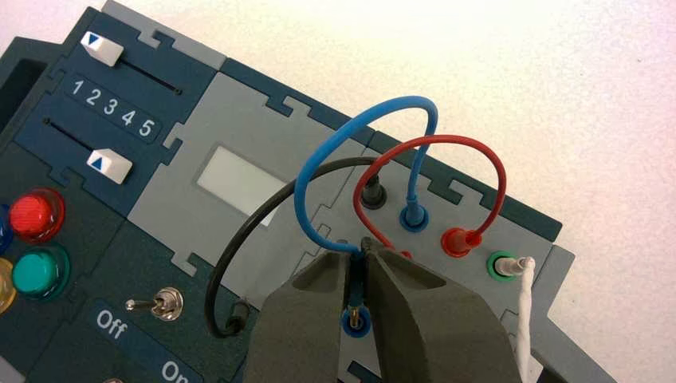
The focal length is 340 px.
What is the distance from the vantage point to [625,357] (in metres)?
0.216

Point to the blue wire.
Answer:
[355,275]

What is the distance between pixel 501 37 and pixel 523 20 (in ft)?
0.073

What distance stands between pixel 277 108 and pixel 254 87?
0.019 m

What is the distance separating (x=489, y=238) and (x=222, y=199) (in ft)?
0.449

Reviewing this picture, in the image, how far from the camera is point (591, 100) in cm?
24.7

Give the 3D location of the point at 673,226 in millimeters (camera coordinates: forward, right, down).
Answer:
(225, 225, 25)

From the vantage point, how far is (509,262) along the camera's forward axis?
5.64 inches

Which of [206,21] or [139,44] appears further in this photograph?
[206,21]

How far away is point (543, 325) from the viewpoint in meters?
0.149

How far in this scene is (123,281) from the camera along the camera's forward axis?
0.600 feet

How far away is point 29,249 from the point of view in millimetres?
192

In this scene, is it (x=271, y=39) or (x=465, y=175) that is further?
(x=271, y=39)

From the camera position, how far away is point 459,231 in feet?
0.512

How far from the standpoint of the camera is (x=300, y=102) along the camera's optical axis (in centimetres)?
18.6

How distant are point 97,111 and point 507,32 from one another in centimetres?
29.7

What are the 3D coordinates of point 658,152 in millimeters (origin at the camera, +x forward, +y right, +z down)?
(234, 225, -26)

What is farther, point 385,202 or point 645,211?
point 645,211
